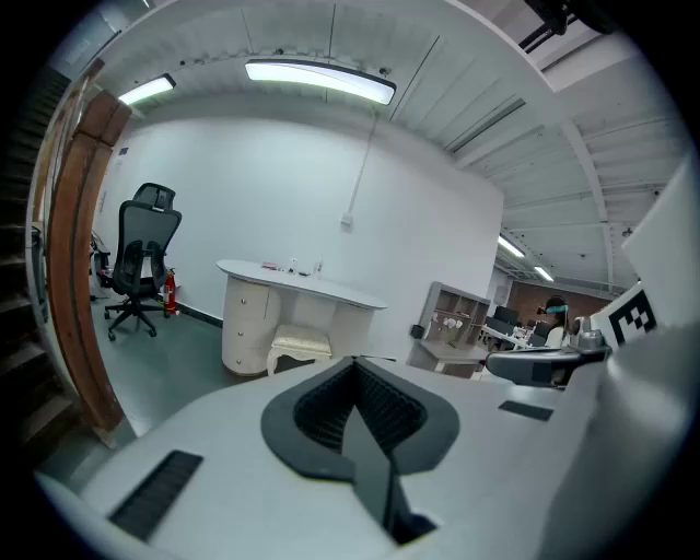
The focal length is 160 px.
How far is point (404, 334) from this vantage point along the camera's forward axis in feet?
5.409

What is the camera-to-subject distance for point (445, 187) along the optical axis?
1.525m

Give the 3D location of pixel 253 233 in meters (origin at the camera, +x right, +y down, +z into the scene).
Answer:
(-0.846, -0.390, 1.287)

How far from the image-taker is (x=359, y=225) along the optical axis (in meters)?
1.432

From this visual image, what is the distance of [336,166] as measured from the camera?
52.43 inches

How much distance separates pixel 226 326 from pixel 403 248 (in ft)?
5.114

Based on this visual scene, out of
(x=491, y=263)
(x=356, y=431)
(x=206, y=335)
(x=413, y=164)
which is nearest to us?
(x=356, y=431)

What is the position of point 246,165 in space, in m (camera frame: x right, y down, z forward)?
(-0.955, -1.037, 1.194)

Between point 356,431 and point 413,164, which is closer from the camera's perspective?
point 356,431

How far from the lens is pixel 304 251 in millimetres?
1379

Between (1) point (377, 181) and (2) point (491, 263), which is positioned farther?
(2) point (491, 263)

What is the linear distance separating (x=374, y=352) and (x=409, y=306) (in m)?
0.601

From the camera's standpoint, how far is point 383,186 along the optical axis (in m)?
1.422

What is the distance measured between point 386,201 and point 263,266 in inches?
47.84

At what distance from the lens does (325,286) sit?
1.170 metres

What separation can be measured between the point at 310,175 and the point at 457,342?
2.341 m

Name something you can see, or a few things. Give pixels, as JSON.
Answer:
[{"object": "white panelled ceiling", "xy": [481, 77]}]

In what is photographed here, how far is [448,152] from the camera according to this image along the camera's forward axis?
147.7 centimetres
